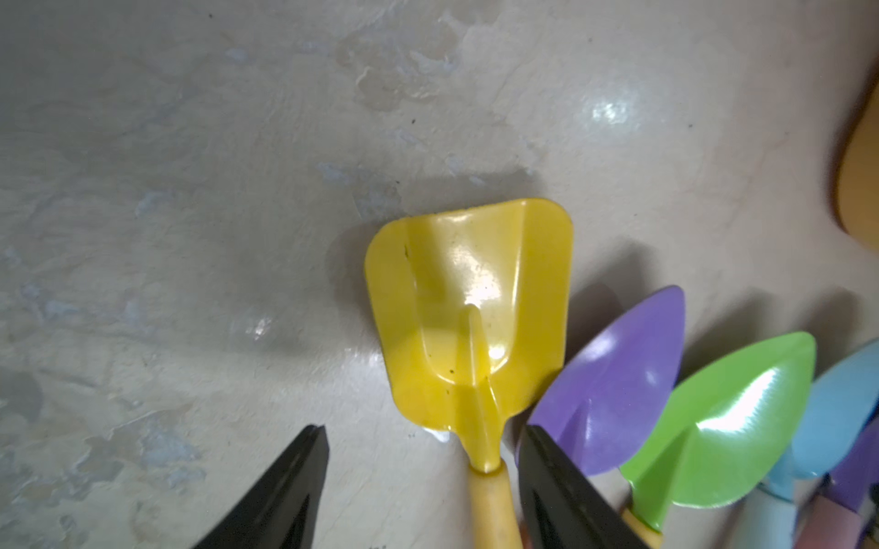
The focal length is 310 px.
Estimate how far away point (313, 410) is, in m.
0.121
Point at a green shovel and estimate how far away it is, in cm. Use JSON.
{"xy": [718, 441], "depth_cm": 15.7}
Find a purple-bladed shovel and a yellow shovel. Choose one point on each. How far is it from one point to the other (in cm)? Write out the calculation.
Purple-bladed shovel: at (599, 406), depth ≈ 14.2 cm
Yellow shovel: at (468, 273), depth ≈ 11.5 cm
Offset across the image ≈ 8.7 cm
Depth offset = 14.2 - 11.5 = 2.7 cm
Distance = √(offset across the image² + depth offset²) = √(8.7² + 2.7²) = 9.1 cm
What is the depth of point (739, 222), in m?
0.135
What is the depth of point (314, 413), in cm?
12.1
